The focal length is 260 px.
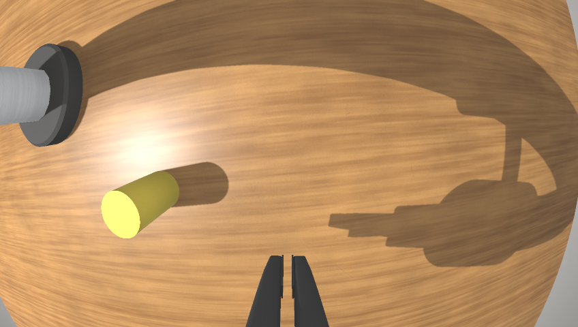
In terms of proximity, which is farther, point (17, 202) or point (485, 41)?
point (17, 202)

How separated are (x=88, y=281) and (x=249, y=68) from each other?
0.26 m

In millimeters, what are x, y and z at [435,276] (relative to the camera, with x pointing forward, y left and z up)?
(181, -127, -98)

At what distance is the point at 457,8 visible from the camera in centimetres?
14.3

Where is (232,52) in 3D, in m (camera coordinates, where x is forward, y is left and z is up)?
(0.153, 0.037, 0.072)

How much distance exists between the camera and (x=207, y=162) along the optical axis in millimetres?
165

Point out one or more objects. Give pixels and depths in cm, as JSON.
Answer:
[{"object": "cylinder", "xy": [139, 203], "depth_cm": 11.8}]

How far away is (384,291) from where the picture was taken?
183 mm

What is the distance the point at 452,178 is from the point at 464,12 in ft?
0.44

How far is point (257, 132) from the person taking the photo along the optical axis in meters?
0.16

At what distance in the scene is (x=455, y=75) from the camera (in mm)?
153

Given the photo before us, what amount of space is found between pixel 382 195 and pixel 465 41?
137 millimetres

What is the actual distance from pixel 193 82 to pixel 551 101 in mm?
325

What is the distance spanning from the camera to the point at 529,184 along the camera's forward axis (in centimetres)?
16.7

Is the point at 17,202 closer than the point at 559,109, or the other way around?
the point at 559,109

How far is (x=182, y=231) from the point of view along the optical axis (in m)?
0.17

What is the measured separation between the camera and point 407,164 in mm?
164
